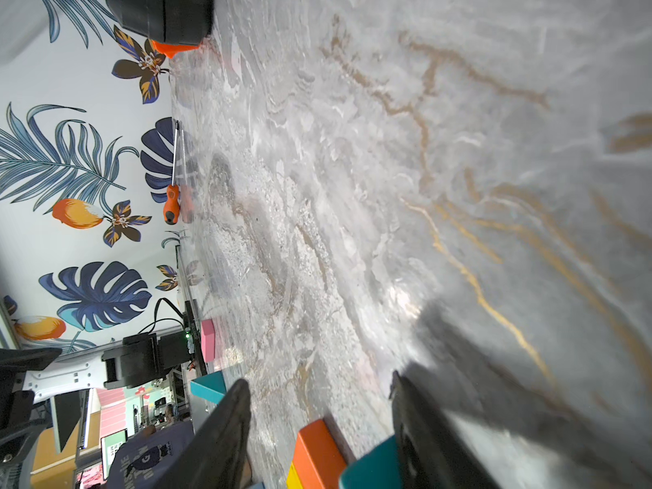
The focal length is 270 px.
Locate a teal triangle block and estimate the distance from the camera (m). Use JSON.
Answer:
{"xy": [372, 468], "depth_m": 0.085}

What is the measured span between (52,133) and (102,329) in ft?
1.684

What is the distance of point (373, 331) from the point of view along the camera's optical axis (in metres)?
0.102

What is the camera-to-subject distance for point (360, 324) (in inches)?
4.30

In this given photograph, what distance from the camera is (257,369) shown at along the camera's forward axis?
229 millimetres

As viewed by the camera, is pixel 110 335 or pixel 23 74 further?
pixel 110 335

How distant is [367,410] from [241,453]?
48 millimetres

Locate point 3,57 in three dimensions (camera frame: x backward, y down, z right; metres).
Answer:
(-0.452, -0.297, -0.550)

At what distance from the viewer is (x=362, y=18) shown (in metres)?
0.089

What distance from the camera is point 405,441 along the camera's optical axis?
8.5 centimetres

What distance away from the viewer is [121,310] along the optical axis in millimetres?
785

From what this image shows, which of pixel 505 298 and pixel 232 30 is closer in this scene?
pixel 505 298

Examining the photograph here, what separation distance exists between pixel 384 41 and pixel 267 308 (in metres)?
0.161

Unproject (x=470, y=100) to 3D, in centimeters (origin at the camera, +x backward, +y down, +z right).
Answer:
(-6.5, -3.2, 3.4)

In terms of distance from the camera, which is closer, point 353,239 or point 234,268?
point 353,239

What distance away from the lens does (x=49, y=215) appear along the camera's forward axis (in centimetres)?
58.8

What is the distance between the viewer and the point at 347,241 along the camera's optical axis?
4.36 inches

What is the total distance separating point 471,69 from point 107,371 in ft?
2.210
